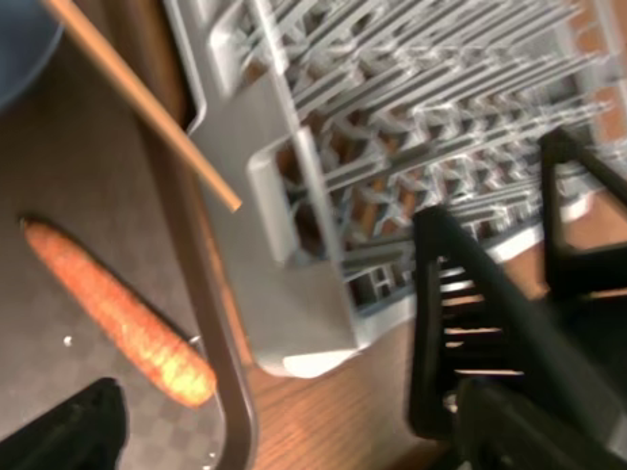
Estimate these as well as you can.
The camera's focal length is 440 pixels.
Compared with the jaws, is the carrot near (150, 344) on the left or the right?
The answer is left.
Teleop check — nudging the hand 6.9 centimeters forward, would it still be short of the carrot near (150, 344)? Answer yes or no.
yes
